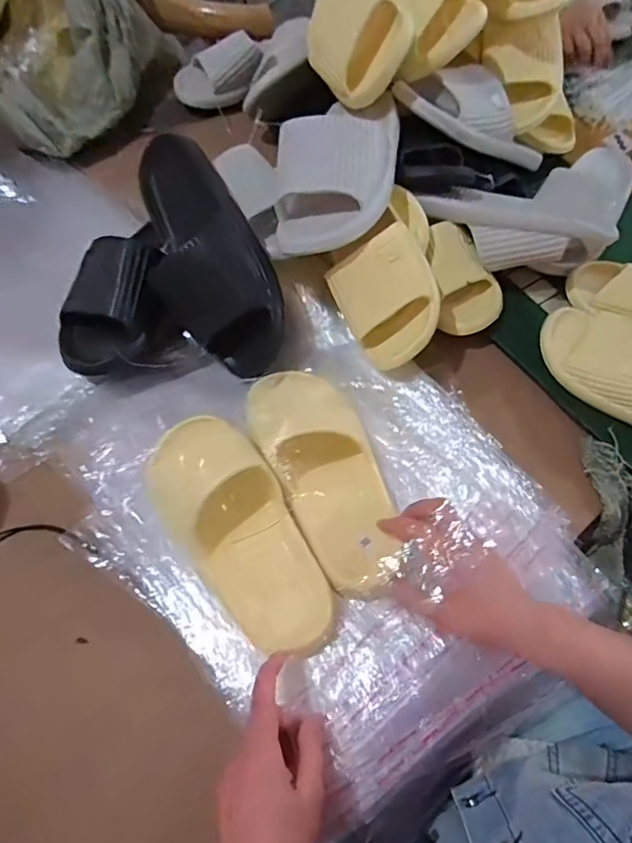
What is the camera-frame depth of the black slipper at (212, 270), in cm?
52.0
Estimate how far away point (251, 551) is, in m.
0.421
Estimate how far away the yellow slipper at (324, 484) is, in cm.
47.7
